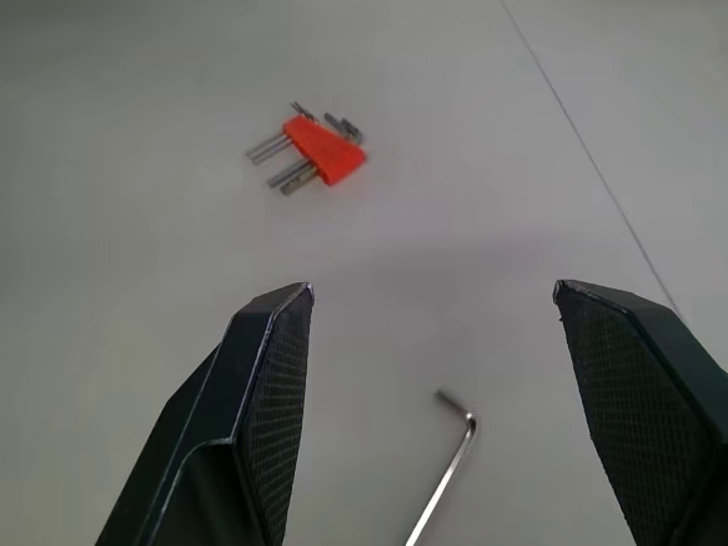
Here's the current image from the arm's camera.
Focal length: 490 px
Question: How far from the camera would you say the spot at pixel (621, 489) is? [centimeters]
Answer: ~7.6 centimeters

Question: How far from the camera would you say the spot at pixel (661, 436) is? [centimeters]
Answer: ~6.5 centimeters

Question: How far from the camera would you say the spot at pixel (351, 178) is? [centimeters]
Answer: ~30.8 centimeters

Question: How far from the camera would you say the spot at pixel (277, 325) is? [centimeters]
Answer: ~7.5 centimeters

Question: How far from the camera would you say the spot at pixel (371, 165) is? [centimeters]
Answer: ~31.7 centimeters

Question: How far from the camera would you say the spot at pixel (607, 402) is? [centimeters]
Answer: ~8.0 centimeters

